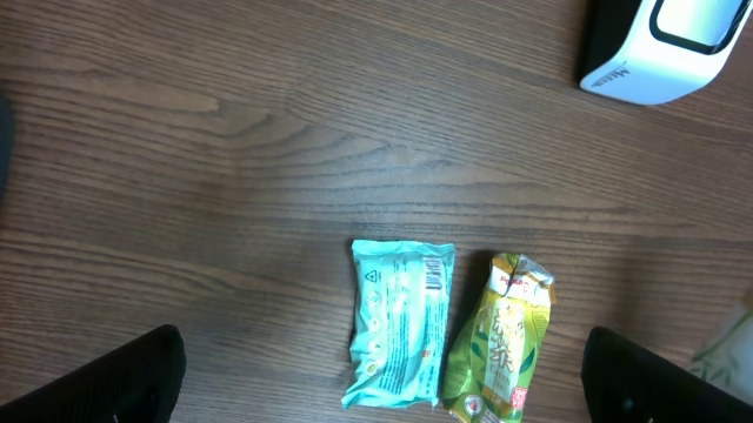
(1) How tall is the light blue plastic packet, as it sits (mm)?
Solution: Its top is 36 mm up.
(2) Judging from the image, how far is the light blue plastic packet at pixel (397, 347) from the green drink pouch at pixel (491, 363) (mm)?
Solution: About 71 mm apart.
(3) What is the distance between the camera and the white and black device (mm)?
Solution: Estimated at 280 mm.
